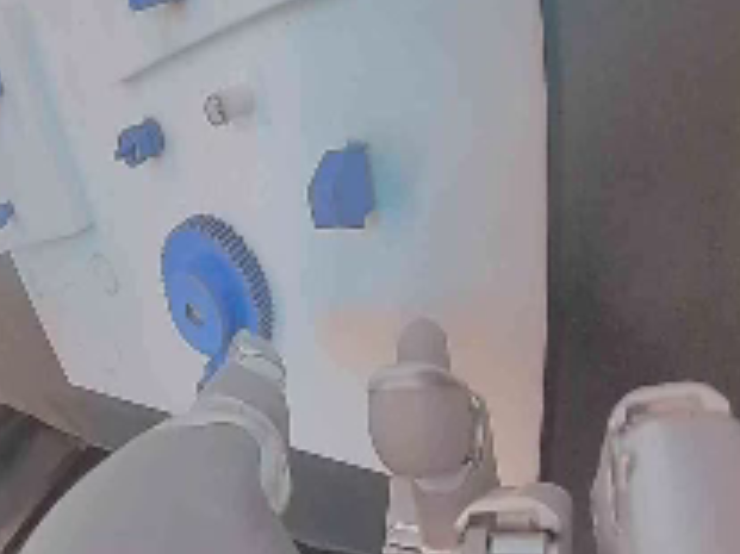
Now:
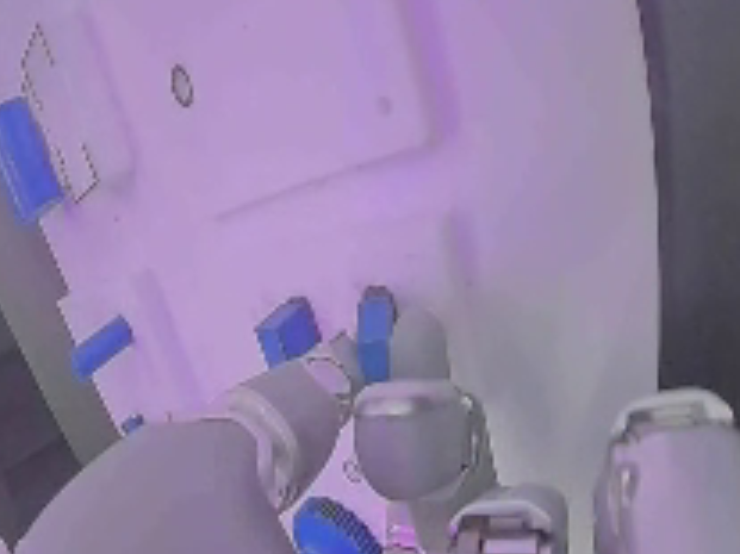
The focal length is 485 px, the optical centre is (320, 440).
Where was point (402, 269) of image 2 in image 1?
out of view
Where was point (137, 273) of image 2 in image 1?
[11, 6]
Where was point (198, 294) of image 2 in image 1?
[68, 2]
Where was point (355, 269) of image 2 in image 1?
out of view
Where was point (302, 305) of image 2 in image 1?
out of view
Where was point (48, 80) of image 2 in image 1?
out of view
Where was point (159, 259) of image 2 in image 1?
out of view
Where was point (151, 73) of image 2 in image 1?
out of view
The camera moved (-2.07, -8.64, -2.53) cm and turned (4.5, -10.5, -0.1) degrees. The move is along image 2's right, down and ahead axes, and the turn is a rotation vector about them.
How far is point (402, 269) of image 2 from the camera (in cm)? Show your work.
Same point in image 1: out of view, so can't triangulate
Depth by eye ≈ 13.0 cm
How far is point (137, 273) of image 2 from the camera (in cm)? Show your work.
Same point in image 1: (11, 6)
Lens distortion: too large to triangulate
Depth by eye ≈ 23.9 cm
